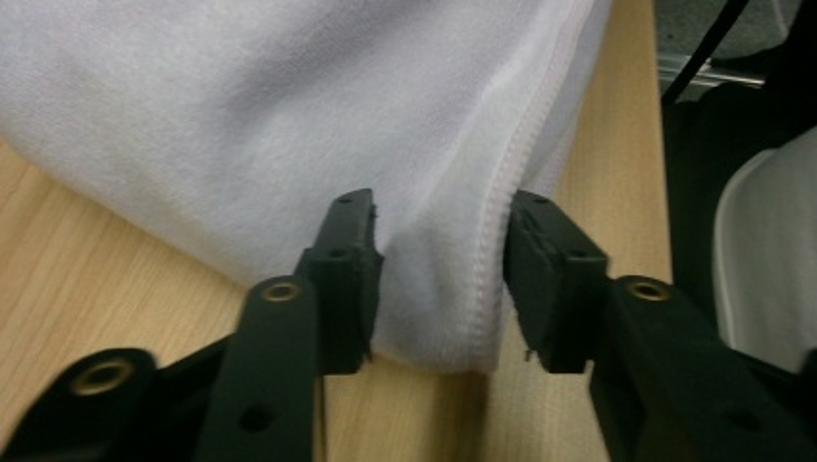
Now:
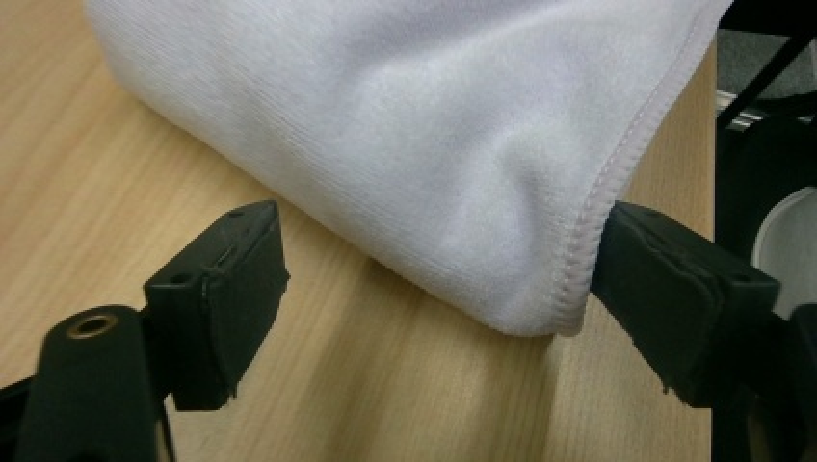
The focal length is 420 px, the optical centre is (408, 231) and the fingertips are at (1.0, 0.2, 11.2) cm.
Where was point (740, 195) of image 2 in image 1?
[698, 170]
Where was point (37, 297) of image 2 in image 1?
[12, 370]
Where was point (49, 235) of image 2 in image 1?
[18, 308]
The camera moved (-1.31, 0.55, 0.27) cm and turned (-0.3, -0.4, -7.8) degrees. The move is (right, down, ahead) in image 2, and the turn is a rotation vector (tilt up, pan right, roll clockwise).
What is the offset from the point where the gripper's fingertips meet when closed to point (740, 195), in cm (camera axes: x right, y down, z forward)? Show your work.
Match in image 1: (698, 170)
Lens distortion: small, but the parallax is too slight for a reliable depth
Estimated depth ≈ 20.8 cm
Right of the camera ≈ 16.7 cm
Down from the camera ≈ -1.8 cm
From the fingertips = (right, down, depth) − fingertips = (16.7, -1.8, 20.8) − (1.0, 0.2, 11.2) = (15.7, -2.0, 9.6) cm
Between the fingers? no
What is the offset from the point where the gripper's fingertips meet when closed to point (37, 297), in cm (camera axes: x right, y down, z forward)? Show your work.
Match in image 1: (12, 370)
Lens distortion: small
Corrected for the turn = (12, 370) rotated by (0.3, 0.4, 7.8) degrees = (3, 312)
Disparity in x = 3 − 37 = -34 px
Pixels from centre = 3 − 408 = -405 px
Depth = (focal length × move right − pixels from centre × move ahead) ÷ disparity = (420 × (-1.31) − (-405) × 0.27) ÷ (-34) = (-550.2 − (-109.35)) ÷ (-34) = -440.85 ÷ (-34) = 13.0 cm
Right of the camera = (x − centre x) × depth ÷ focal length = (37 − 408) × 13.0 ÷ 420 = -11.5 cm
Down from the camera = (y − centre y) × depth ÷ focal length = (297 − 231) × 13.0 ÷ 420 = 2.0 cm
From the fingertips = (right, down, depth) − fingertips = (-11.5, 2.0, 13.0) − (1.0, 0.2, 11.2) = (-12.5, 1.8, 1.8) cm
Between the fingers? no
